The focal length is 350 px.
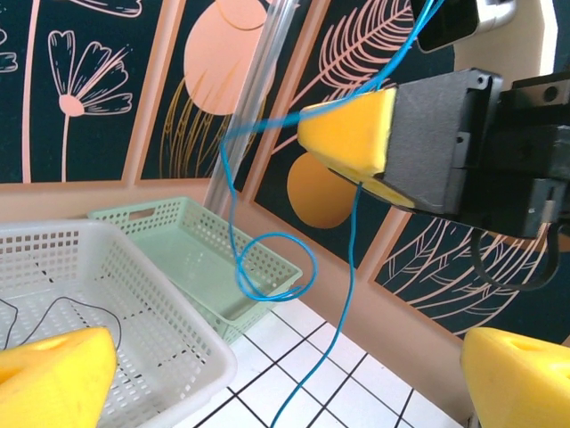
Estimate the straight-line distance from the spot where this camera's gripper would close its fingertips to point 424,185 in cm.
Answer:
8.9

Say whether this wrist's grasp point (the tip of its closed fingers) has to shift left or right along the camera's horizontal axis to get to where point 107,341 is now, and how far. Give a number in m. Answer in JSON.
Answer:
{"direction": "left", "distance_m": 0.048}

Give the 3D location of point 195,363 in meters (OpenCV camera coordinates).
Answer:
(-0.109, 0.183, 0.435)

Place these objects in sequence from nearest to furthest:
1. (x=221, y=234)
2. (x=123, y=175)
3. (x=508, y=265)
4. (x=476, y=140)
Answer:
(x=476, y=140)
(x=508, y=265)
(x=123, y=175)
(x=221, y=234)

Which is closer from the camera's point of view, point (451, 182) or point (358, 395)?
point (451, 182)

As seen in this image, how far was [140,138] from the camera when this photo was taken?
26.69 inches

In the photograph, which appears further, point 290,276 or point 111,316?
point 290,276

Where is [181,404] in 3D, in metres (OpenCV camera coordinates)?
(-0.098, 0.181, 0.336)

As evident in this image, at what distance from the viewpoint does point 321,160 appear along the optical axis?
6.20 inches

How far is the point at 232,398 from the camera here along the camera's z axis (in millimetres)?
486

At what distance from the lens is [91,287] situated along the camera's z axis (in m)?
0.55

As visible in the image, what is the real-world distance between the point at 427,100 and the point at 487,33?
6.3 centimetres

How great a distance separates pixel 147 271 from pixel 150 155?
310 millimetres

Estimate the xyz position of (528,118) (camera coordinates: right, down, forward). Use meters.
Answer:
(0.102, -0.041, 0.144)

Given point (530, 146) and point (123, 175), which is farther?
point (123, 175)

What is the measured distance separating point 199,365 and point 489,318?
50.9 centimetres

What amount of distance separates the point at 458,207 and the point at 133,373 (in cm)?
45.7

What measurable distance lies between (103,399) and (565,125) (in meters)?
0.18

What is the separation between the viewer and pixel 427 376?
686mm

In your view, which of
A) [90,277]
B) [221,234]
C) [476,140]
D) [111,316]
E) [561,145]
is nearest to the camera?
[561,145]

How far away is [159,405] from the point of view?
0.43 m

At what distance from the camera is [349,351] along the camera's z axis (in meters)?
0.68

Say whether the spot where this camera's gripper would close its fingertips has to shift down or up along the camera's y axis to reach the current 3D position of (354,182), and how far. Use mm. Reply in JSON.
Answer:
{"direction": "up", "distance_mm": 51}

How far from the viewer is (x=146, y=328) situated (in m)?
0.50

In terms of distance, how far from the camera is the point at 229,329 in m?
0.51

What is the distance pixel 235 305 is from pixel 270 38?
0.58 m

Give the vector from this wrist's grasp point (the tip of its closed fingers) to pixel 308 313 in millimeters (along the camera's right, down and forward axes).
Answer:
(51, 169, 641)
